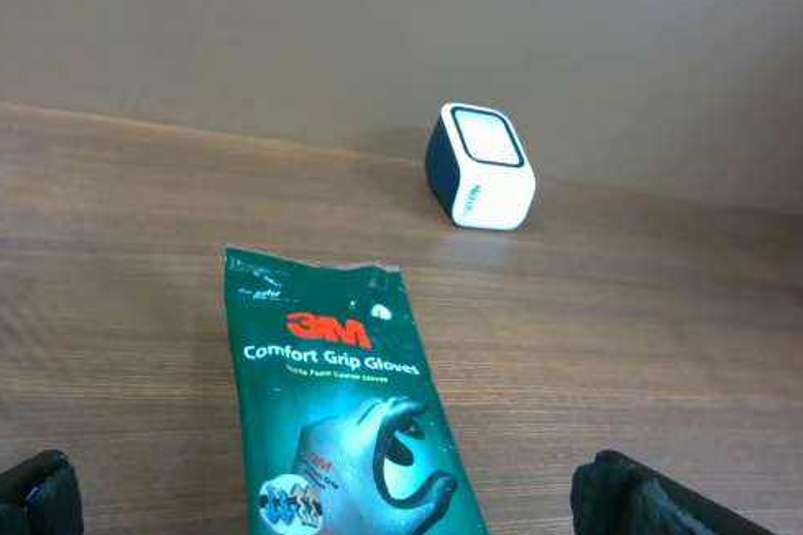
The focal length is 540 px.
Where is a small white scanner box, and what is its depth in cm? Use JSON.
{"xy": [477, 166], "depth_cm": 52.4}
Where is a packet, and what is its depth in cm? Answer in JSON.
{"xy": [363, 507], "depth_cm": 25.0}
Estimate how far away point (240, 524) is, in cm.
25.7
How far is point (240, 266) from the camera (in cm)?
36.9
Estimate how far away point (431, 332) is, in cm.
40.5
